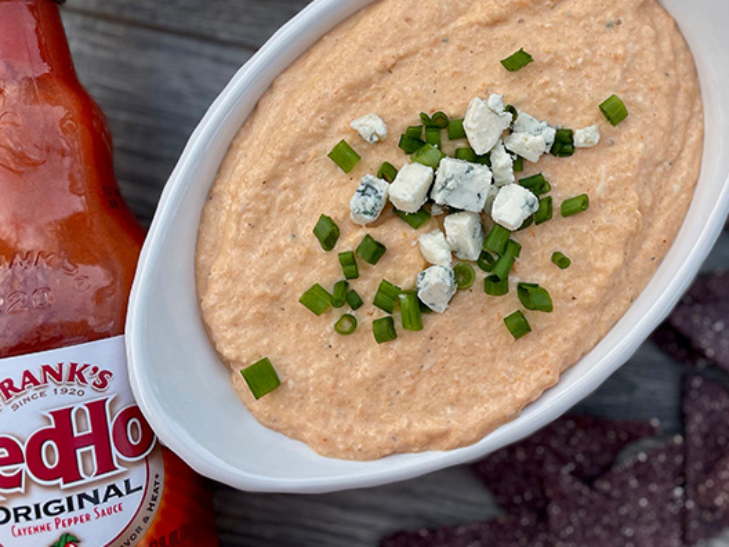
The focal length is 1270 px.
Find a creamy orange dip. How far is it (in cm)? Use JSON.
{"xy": [445, 76], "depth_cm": 31.3}
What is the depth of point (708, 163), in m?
0.327
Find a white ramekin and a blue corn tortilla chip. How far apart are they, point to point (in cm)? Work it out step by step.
White ramekin: pixel (171, 236), depth ≈ 31.1 cm
Blue corn tortilla chip: pixel (554, 456), depth ≈ 37.1 cm
Gap across the image ≈ 11.9 cm
Depth gap = 37.1 - 31.1 = 6.0 cm
Distance = sqrt(gap across the image^2 + depth gap^2) = sqrt(11.9^2 + 6.0^2) = 13.3 cm
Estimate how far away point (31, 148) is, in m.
0.310
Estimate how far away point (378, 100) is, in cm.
31.4
